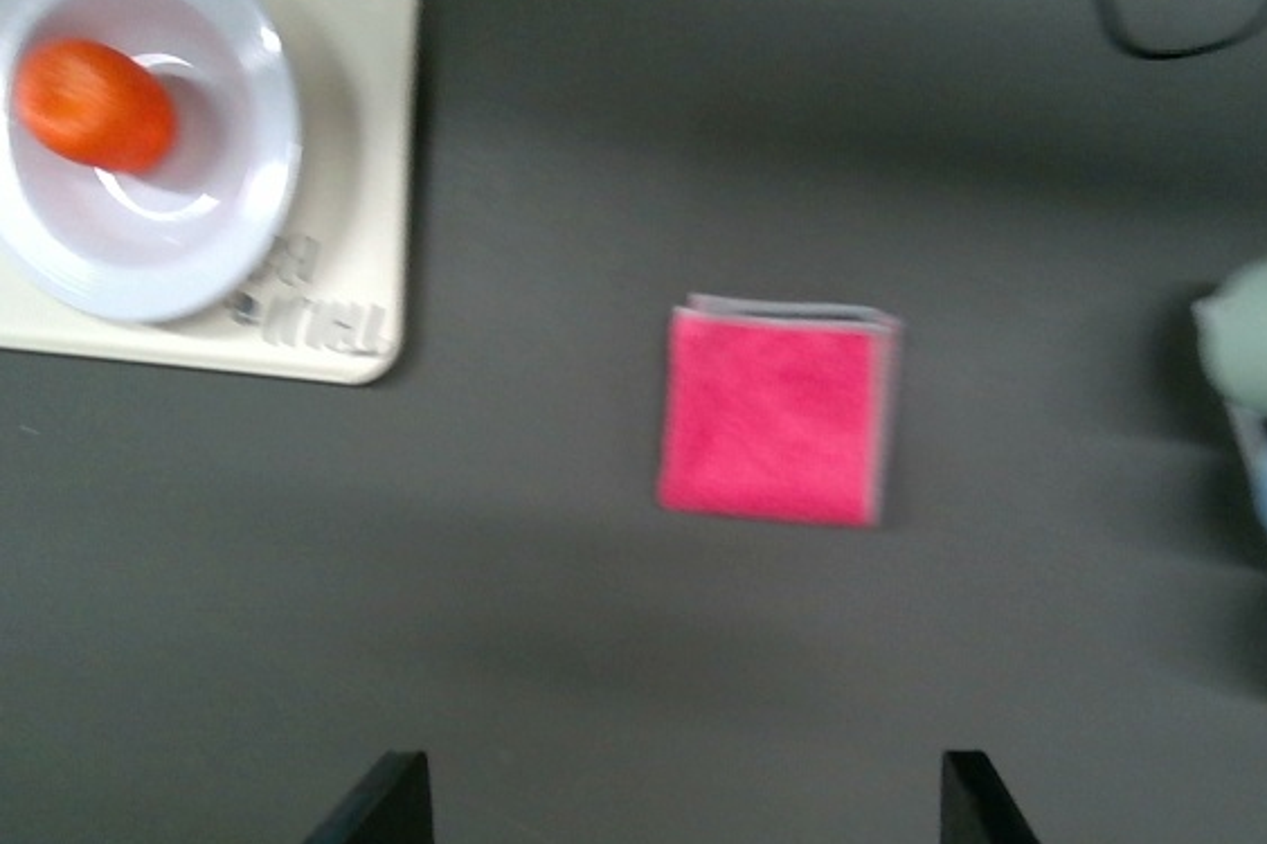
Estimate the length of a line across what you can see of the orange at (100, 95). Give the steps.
Real size ≈ 6.6 cm
Opposite edges: (69, 159), (121, 54)
Size in the image = √((121 − 69)² + (159 − 54)²) = 117 px
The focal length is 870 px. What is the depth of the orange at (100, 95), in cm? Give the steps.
Depth = focal length × real size ÷ size in the image = 870 × 6.6 ÷ 117 = 49.1 cm
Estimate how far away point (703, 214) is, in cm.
49.2
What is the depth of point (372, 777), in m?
0.138
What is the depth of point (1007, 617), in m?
0.496
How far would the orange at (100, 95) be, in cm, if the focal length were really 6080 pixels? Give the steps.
Depth = focal length × real size ÷ size in the image = 6080 × 6.6 ÷ 117 = 343.0 cm
